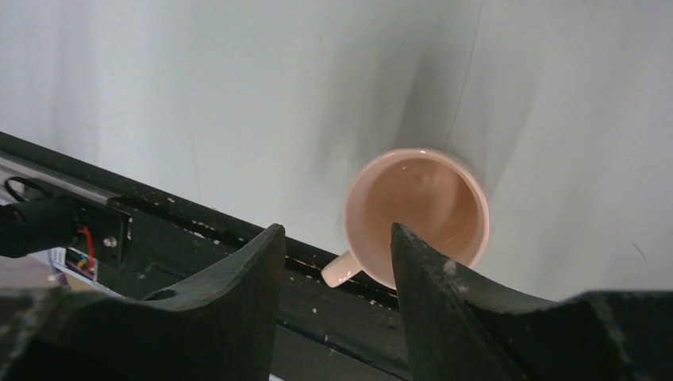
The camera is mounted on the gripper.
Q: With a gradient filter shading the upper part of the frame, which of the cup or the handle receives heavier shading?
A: The cup.
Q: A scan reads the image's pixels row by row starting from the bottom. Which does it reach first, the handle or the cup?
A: The handle.
